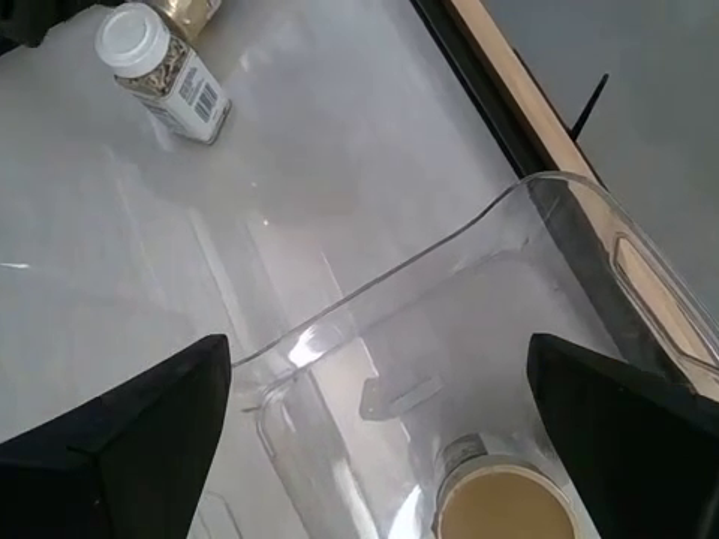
**Question:** Assuming the fingertips can cover 60 cm in a straight line, is the white lid too far for them to reach?
**Answer:** no

**Question:** Which horizontal direction must the white-lidded jar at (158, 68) itself travel to be centred in the picture?
**Answer:** right

**Question:** Is 50 cm of forward travel enough to carry the fingertips beyond the point where they line up with the white-lidded jar?
**Answer:** yes

**Question:** Based on this camera view, which vertical direction (up or down) moves the gripper toward the white-lidded jar?
**Answer:** up

